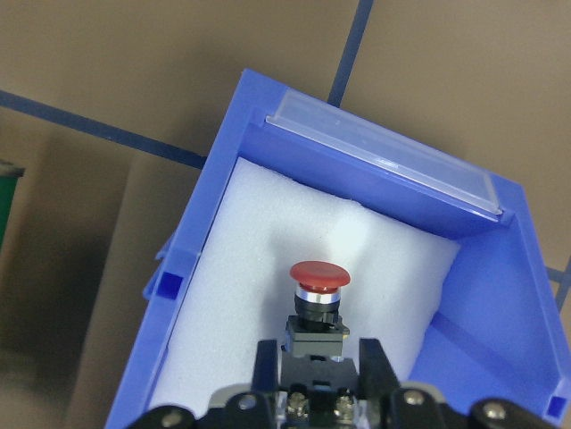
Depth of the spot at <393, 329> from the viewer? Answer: 0.301 m
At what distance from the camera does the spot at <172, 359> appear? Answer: 0.280 m
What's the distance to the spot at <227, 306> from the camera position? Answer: 0.281 m
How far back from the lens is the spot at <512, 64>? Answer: 0.318 m
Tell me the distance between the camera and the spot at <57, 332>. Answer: 0.298 m
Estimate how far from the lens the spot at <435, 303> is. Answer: 0.303 m
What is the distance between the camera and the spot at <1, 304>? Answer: 0.290 m
